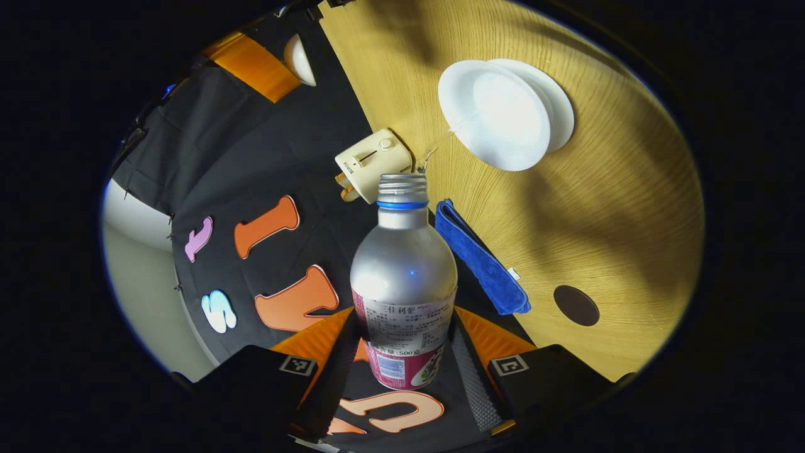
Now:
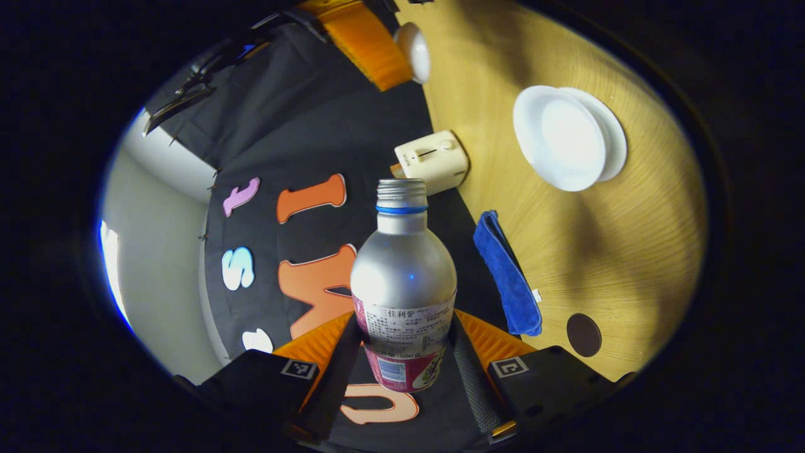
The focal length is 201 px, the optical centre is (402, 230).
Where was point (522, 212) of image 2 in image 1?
[475, 196]
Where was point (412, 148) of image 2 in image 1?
[352, 154]
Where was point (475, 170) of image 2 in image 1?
[420, 163]
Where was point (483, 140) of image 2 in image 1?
[420, 132]
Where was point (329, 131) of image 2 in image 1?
[267, 153]
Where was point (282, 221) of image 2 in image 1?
[244, 256]
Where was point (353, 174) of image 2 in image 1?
[301, 193]
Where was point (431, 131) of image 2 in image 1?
[370, 132]
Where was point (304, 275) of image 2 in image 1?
[280, 305]
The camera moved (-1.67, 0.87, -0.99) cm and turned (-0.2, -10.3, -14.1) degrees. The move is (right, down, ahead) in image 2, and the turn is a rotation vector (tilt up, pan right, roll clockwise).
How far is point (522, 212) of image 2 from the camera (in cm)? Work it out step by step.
Match in image 1: (475, 196)
Lens distortion: too large to triangulate
Depth by eye ≈ 30.4 cm
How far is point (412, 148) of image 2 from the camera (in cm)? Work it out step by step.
Match in image 1: (352, 154)
Lens distortion: too large to triangulate
Depth by eye ≈ 44.0 cm
